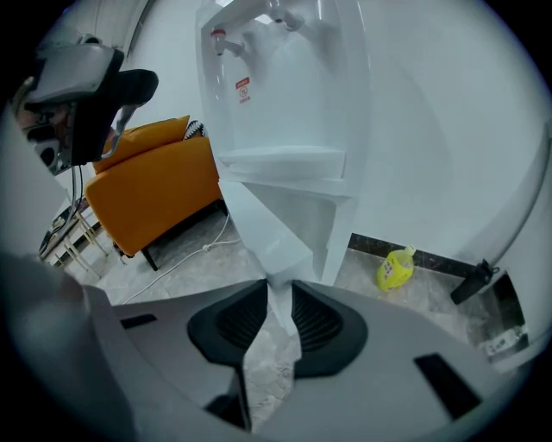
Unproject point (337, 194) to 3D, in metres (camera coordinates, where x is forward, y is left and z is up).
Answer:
(0.165, -0.077, 0.033)

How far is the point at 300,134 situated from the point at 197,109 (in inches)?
30.48

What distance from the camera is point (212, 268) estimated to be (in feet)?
1.765

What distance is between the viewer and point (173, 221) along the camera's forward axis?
1.897 feet

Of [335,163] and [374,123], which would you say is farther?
[374,123]

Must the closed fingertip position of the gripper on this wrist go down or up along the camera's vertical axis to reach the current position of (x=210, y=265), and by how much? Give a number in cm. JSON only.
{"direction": "down", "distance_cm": 16.5}

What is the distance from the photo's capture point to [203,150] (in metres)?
0.626

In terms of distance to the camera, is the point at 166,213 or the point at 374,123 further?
the point at 166,213

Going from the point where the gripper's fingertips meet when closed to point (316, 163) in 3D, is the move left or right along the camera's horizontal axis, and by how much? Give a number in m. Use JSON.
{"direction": "right", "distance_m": 0.049}

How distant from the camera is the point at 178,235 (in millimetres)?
749

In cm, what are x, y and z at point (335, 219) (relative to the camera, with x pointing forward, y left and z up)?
(23.4, -10.3, -0.1)

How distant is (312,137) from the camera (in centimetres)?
16.7

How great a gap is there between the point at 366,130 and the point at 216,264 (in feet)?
2.193

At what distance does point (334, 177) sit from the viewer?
0.155 metres

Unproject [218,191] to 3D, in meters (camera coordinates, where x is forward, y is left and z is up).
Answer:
(0.793, 0.404, 0.182)

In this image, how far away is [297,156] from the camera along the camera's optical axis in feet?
0.471

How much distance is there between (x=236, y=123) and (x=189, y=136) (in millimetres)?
639

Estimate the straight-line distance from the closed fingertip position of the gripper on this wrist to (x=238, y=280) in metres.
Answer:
0.457

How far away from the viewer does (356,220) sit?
0.480 m

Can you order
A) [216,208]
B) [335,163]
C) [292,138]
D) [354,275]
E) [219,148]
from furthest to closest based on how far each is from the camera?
[216,208], [354,275], [219,148], [292,138], [335,163]

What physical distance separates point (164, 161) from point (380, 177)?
901 mm

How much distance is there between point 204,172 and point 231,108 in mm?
595

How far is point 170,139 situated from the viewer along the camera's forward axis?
1.573ft

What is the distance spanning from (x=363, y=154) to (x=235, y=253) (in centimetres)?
62.5

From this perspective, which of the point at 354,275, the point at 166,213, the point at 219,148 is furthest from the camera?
the point at 166,213

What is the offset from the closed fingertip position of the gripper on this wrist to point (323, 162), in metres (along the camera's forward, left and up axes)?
(0.035, -0.058, 0.119)

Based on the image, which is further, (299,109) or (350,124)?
(299,109)
